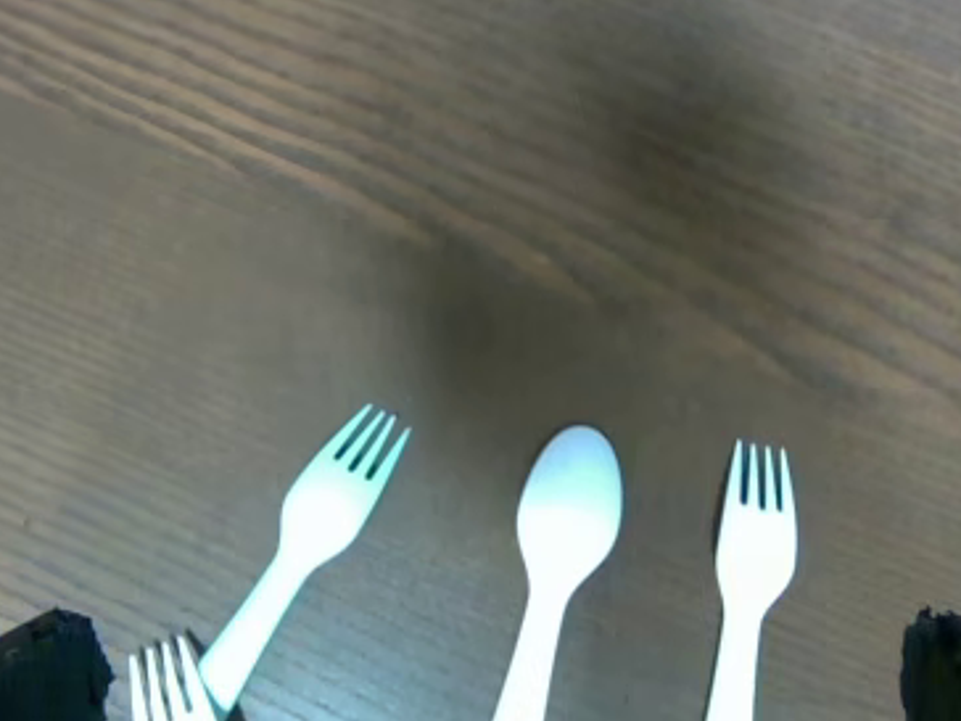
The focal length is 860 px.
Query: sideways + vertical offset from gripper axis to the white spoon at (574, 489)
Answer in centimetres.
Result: 2.6cm to the right; 9.1cm down
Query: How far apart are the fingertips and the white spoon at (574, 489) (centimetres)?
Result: ~19.0cm
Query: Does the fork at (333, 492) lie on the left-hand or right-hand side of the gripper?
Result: left
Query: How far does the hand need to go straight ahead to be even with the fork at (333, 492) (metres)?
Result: ~0.158m
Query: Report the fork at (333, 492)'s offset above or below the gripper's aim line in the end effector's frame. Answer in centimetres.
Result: 8.8cm down
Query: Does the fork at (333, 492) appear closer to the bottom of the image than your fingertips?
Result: no
